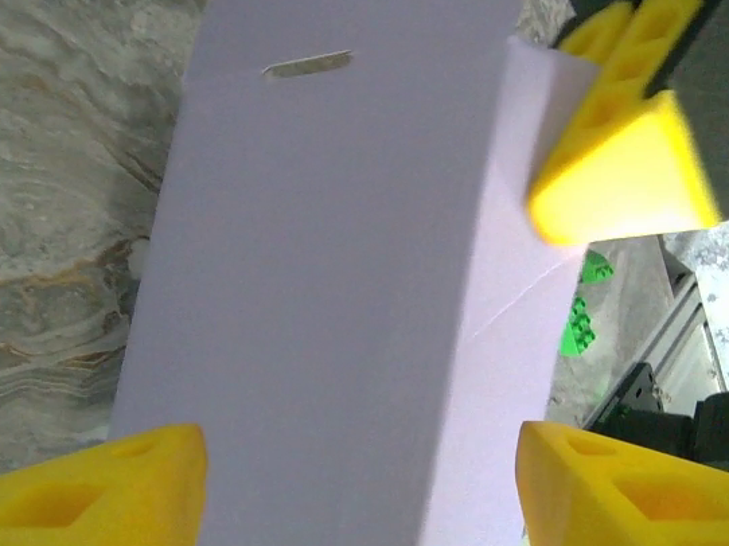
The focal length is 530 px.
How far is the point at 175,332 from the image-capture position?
18.9 centimetres

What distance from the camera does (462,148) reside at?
0.13 m

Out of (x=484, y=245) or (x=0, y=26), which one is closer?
(x=484, y=245)

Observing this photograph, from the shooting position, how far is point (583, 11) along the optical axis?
165 mm

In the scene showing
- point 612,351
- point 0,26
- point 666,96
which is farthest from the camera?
point 612,351

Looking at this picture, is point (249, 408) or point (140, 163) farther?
point (140, 163)

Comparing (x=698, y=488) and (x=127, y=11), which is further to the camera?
(x=127, y=11)

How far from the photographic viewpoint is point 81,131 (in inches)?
9.30

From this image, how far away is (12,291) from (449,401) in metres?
0.19

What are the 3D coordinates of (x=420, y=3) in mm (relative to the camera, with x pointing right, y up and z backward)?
(16, 77, -149)

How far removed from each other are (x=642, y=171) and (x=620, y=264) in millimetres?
514

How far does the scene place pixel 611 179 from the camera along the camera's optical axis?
4.70 inches

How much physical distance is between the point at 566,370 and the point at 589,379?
0.04 meters

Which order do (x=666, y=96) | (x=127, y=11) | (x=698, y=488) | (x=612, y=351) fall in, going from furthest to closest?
1. (x=612, y=351)
2. (x=127, y=11)
3. (x=666, y=96)
4. (x=698, y=488)

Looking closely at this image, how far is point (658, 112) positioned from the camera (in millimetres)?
109

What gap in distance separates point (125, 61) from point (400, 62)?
17.0cm

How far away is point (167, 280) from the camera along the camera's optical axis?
7.78 inches

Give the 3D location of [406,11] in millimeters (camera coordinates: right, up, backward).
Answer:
(12, 76, -151)

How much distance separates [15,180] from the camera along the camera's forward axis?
21.8 centimetres

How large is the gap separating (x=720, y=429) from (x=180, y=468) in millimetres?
488

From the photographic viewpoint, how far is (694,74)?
0.11 m

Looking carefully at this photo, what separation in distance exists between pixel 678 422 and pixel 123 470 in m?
0.53

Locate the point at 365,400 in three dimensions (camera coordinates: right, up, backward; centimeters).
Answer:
(0.0, -3.2, -13.6)
